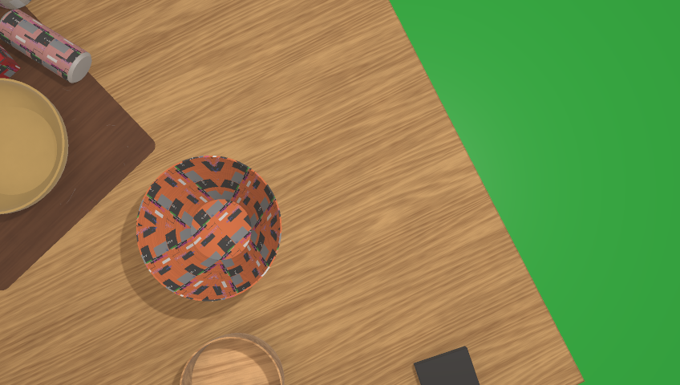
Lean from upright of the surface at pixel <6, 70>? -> Roughly 0 degrees.
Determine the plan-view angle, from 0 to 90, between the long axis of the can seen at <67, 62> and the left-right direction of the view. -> Roughly 32 degrees.
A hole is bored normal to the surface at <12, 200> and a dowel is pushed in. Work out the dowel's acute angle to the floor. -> Roughly 47 degrees.
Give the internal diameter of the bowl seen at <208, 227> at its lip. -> Roughly 7.7 inches.
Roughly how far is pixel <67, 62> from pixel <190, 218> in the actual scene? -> Roughly 11.4 inches.
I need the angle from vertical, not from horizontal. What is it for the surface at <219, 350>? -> Roughly 90 degrees.
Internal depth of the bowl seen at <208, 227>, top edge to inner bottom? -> Roughly 4.0 inches.
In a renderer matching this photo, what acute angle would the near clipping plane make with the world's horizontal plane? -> Roughly 4 degrees.
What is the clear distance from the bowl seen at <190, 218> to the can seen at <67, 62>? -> Roughly 8.8 inches.
